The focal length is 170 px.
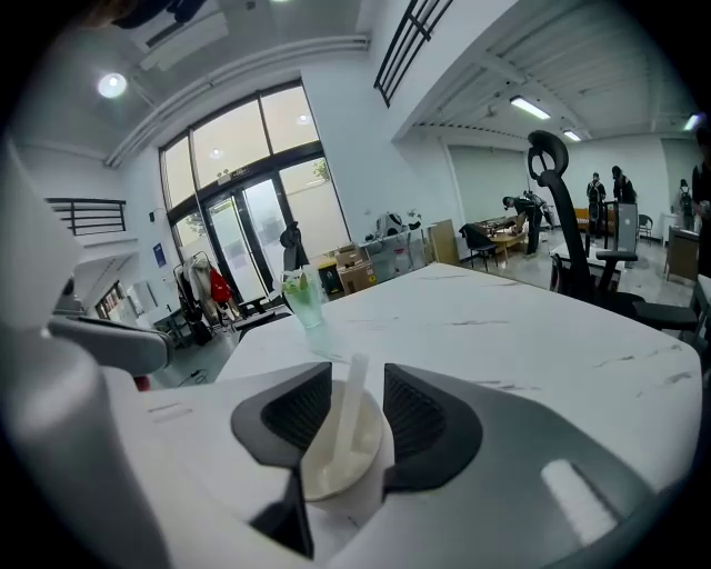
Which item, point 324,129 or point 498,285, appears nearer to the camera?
point 498,285

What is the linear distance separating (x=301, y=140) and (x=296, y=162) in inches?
18.05

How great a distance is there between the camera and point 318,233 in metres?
2.915

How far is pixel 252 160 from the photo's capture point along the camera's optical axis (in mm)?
2336

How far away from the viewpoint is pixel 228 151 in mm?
2202

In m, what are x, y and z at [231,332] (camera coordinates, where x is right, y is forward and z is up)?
(-2.301, 2.573, -0.931)

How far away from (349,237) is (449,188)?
6.985ft

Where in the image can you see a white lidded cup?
[339,459]

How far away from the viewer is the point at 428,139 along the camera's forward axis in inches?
94.35

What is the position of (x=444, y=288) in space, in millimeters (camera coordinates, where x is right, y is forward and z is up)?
(218, 388, -16)

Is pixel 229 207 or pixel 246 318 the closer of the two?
pixel 229 207

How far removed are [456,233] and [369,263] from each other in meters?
1.990

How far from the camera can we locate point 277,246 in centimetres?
283.8

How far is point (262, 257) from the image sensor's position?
2843 mm

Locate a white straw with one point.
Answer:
(352,402)

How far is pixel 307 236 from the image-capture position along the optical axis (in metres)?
2.896

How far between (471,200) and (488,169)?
972mm

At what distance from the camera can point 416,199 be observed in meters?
2.693

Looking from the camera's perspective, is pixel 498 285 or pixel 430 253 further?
pixel 430 253
